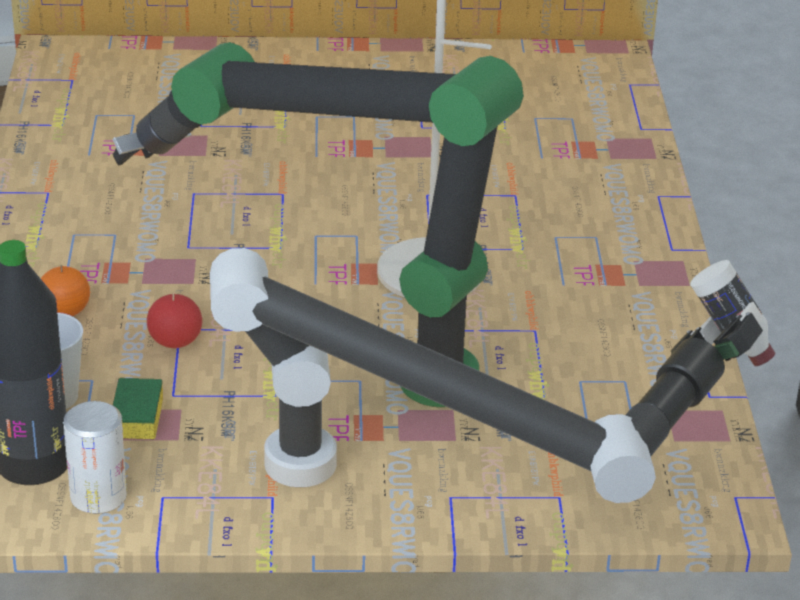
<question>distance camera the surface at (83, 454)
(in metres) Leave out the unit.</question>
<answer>2.31</answer>
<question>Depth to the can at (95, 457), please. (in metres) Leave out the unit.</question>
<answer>2.32</answer>
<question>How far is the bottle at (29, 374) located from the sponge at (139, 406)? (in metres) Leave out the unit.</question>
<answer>0.21</answer>
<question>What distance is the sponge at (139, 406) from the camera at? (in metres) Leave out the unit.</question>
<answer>2.49</answer>
